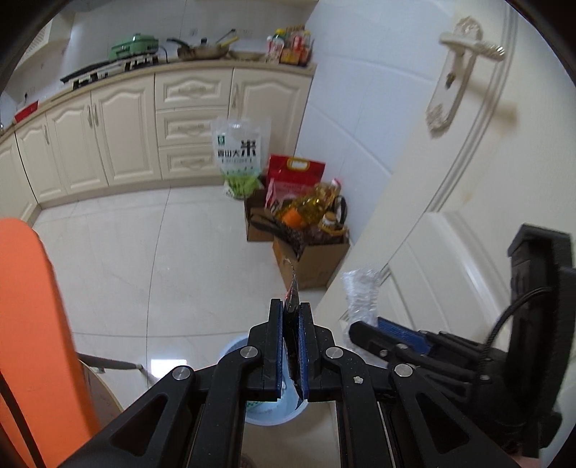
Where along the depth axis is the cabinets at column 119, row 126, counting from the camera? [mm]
880 mm
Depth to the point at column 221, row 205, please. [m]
1.303 m
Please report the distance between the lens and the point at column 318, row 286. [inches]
40.5 in
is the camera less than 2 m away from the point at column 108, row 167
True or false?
true
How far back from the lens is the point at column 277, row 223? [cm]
92.3 cm
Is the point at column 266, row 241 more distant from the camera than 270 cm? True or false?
false
